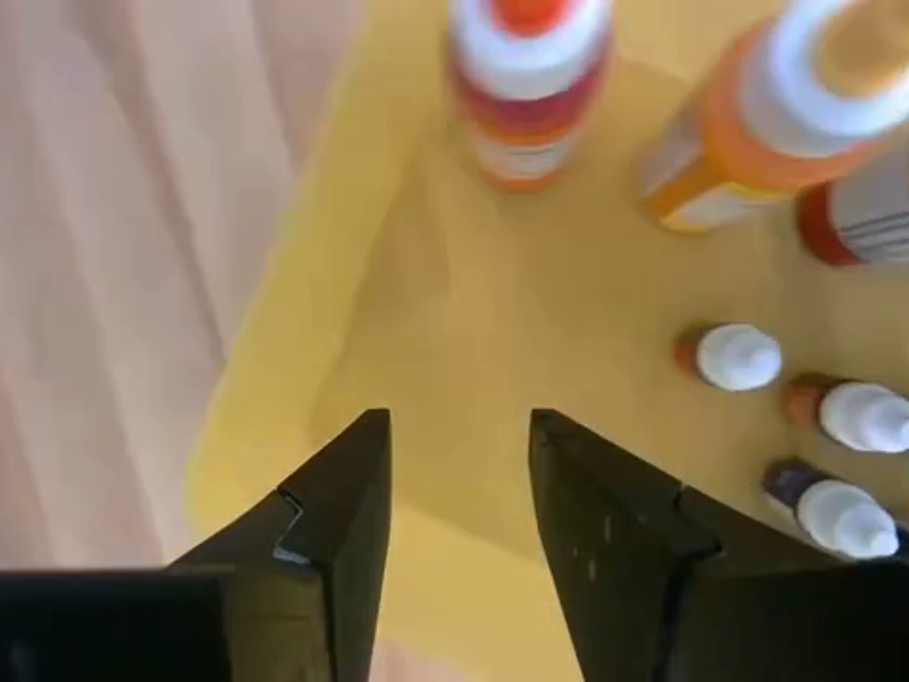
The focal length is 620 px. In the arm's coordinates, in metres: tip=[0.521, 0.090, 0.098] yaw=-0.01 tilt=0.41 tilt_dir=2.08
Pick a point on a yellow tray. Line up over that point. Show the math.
Yellow tray: at (436, 360)
Spot straight below the gripper: (508, 395)
Error right in the picture ≈ -0.024 m
Error up in the picture ≈ 0.012 m
Picture right, in the arm's axes = (cos(yaw), sin(yaw)) = (cos(-0.01), sin(-0.01)) = (1.000, -0.010)
Picture up, in the arm's axes = (-sin(yaw), cos(yaw)) = (0.010, 1.000)
Move = error right × picture right + error up × picture up = -0.024 × (1.000, -0.010) + 0.012 × (0.010, 1.000) = (-0.024, 0.012) m
Goal = tip + move = (0.521, 0.090) + (-0.024, 0.012) = (0.497, 0.102) m
Length of the move = √((-0.024)² + 0.012²) = 0.027 m
Lined up before moving (within 0.02 m)? 0.027 ≥ 0.02, so no
